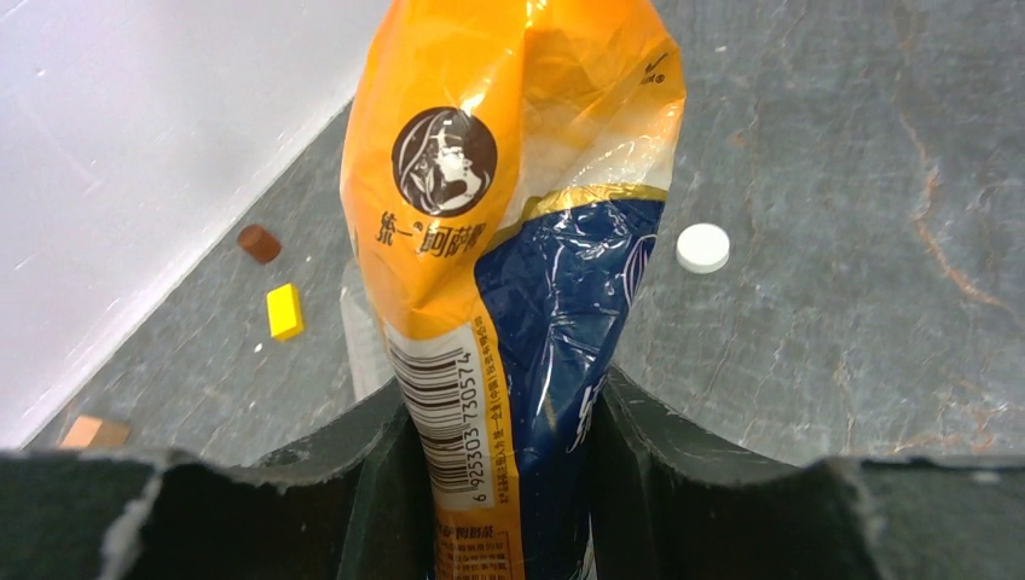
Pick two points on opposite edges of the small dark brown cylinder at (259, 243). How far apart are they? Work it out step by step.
Actual size ≈ 4.1 cm
Edge pixels: (243, 229), (275, 258)
Apparent size = √((275 - 243)² + (258 - 229)²) = 43 px
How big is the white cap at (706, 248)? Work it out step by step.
Actual size ≈ 4.0 cm
Edge pixels: (676, 248), (729, 248)
Apparent size = 729 - 676 = 53 px
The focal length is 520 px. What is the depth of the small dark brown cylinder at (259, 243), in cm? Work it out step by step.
Depth = focal length × actual size / apparent size = 520 × 4.1 / 43 = 49.6 cm
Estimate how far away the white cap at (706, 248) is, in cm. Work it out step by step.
Depth = focal length × actual size / apparent size = 520 × 4.0 / 53 = 39.2 cm
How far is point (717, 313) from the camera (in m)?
0.388
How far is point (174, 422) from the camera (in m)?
0.459
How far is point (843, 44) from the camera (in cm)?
48.8
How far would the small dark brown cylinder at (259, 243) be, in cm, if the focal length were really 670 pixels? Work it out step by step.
Depth = focal length × actual size / apparent size = 670 × 4.1 / 43 = 63.9 cm
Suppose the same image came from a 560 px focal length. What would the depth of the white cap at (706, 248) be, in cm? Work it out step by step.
Depth = focal length × actual size / apparent size = 560 × 4.0 / 53 = 42.3 cm
